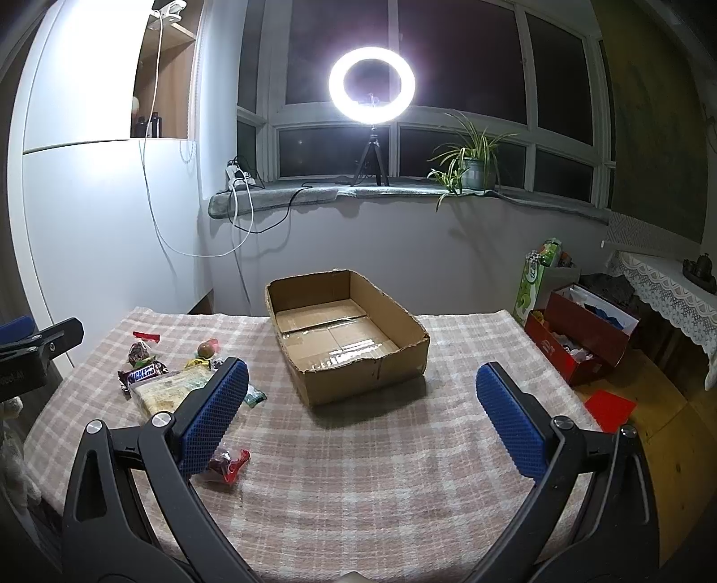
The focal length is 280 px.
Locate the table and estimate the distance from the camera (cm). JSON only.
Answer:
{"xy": [358, 470], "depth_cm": 21.6}

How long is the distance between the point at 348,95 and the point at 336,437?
2.873ft

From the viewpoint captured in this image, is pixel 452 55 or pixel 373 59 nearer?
pixel 373 59

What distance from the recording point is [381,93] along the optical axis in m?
0.725

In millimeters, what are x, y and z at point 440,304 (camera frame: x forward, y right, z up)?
(905, 270, -72)

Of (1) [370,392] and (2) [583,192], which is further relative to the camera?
(2) [583,192]

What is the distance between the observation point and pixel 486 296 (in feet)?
2.955

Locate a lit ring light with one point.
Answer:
[371,85]

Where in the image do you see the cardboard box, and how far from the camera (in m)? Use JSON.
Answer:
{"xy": [347, 334], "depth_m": 0.429}

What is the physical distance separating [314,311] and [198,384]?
0.264 m

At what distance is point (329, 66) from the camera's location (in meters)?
1.198

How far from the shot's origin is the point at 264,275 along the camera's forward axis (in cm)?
86.6

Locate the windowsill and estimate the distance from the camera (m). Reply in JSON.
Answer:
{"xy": [403, 191], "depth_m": 0.766}

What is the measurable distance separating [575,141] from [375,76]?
1562 mm

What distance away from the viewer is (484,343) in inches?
15.86

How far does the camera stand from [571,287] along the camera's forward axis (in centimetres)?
73.4

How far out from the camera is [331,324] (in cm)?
45.3

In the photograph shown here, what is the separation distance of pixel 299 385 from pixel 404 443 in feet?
0.425

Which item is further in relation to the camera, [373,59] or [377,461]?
[373,59]

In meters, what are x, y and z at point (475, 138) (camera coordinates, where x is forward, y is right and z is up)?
(0.730, 0.362, 0.453)

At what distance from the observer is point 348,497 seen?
18.8 cm
